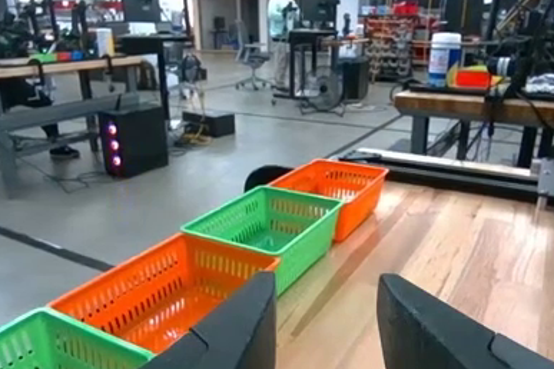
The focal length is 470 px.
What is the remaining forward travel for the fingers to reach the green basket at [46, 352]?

~17.3 centimeters

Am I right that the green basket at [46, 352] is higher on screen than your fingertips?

no

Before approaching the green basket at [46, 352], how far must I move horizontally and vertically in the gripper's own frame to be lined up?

left: 18.2 centimeters and down: 14.1 centimeters

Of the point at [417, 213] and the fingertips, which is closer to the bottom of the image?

the fingertips

